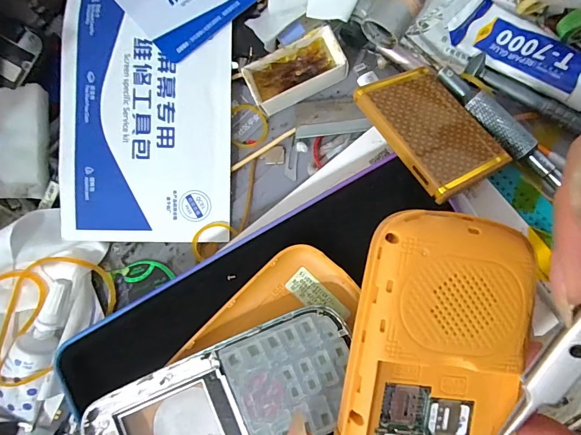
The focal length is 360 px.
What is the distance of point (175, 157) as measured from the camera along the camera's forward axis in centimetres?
18.4

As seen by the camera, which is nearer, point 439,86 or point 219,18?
point 439,86

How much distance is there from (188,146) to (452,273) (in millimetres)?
140

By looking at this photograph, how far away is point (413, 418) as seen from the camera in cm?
10.4

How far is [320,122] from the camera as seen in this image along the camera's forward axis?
7.00 inches

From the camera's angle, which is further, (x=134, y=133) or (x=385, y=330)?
(x=134, y=133)

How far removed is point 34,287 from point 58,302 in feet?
0.09

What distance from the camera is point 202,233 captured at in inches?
7.23

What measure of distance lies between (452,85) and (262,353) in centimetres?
14.5

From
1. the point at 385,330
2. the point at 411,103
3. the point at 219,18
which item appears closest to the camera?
the point at 385,330

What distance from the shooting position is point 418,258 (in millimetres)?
95

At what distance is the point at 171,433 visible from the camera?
162 mm

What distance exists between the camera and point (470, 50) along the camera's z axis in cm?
16.5

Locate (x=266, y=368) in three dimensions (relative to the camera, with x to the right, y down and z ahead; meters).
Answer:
(-0.009, 0.063, 0.150)

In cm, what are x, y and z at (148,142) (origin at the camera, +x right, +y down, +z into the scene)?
(-6.9, -3.8, 18.3)

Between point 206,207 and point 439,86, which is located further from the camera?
point 206,207

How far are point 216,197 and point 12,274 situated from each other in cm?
10.8

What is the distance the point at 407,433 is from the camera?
0.339 feet

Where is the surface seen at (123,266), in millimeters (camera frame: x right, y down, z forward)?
(-85, 25, 194)

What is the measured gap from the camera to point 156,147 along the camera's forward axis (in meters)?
0.18

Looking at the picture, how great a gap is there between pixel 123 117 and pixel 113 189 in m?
0.04

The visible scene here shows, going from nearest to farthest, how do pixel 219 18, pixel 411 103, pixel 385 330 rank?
pixel 385 330 → pixel 411 103 → pixel 219 18

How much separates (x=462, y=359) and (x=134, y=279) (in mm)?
159
